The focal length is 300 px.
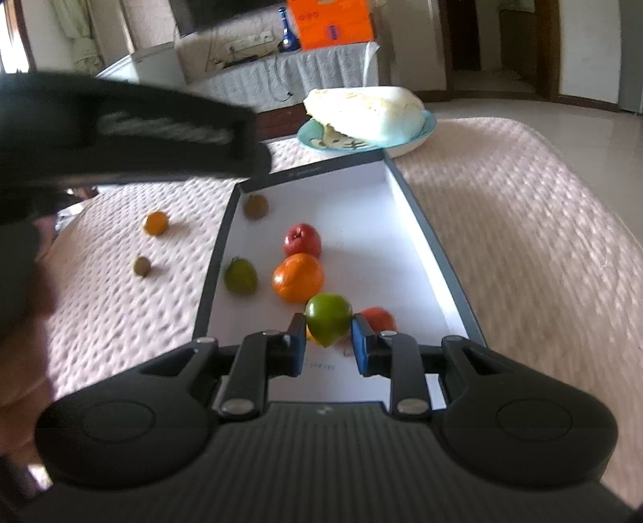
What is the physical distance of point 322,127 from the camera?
453 mm

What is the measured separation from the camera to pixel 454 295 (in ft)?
0.568

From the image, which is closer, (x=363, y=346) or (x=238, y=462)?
(x=238, y=462)

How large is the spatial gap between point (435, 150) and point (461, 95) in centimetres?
201.7

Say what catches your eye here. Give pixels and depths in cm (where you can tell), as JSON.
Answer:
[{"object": "box", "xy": [426, 225], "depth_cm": 21.1}, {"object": "red fruit", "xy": [378, 320]}, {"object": "round green fruit", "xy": [328, 318], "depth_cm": 14.4}, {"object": "small brown fruit", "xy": [142, 266], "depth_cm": 30.2}]

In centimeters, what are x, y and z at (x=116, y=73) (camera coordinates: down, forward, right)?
(-103.0, 120.7, -124.2)

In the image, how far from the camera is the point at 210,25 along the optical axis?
1.516 metres

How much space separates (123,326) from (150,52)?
190.0cm

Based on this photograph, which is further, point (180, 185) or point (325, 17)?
point (325, 17)

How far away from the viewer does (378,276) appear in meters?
0.239

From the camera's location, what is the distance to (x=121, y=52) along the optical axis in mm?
1578

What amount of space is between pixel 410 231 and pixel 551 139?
1.759m

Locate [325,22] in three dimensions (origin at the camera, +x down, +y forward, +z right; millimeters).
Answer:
(-1194, 1250, -6)

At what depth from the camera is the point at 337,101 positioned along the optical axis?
393mm

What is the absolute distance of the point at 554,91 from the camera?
161.6cm

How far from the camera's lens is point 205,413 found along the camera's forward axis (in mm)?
51

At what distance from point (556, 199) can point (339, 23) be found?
1512mm

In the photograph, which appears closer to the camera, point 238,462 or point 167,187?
point 238,462
